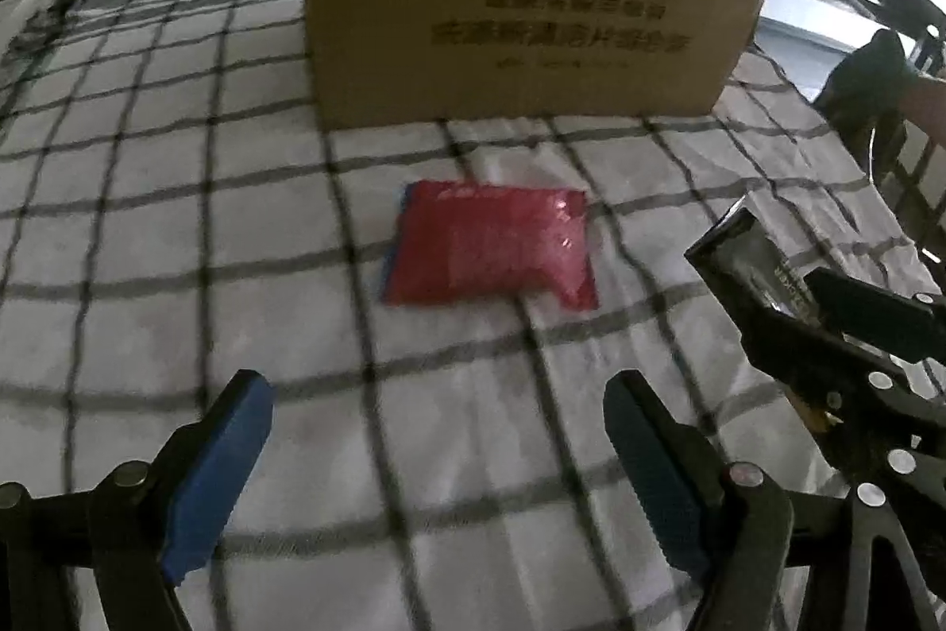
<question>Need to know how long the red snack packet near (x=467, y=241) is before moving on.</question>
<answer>Maybe 7.4 cm.</answer>
